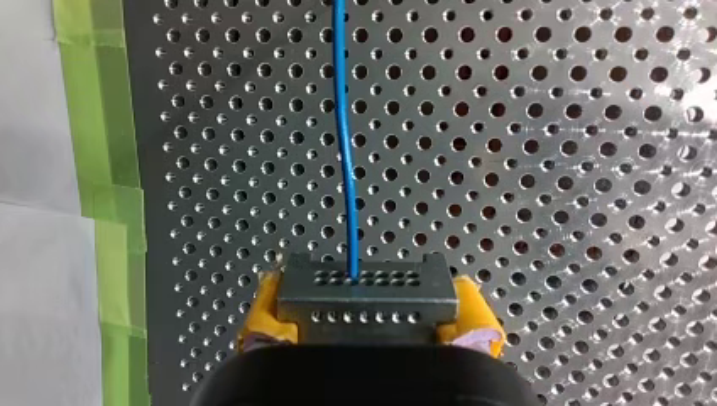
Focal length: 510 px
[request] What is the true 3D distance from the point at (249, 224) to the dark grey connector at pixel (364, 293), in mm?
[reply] 240 mm
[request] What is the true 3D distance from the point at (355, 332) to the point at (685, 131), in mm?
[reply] 245 mm
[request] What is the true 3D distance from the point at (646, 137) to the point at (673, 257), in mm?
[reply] 72 mm
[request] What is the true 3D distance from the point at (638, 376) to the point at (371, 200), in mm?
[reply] 194 mm
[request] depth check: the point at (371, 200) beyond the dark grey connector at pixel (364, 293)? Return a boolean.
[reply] true
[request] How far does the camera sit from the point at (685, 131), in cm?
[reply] 27.1 cm
